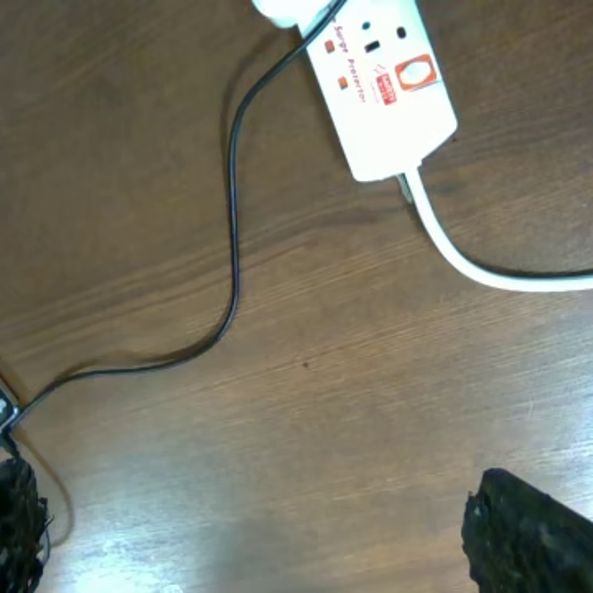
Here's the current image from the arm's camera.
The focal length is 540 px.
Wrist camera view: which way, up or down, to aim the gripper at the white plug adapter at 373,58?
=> up
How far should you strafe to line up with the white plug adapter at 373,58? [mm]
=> right by 63
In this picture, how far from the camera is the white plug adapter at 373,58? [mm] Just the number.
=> 308
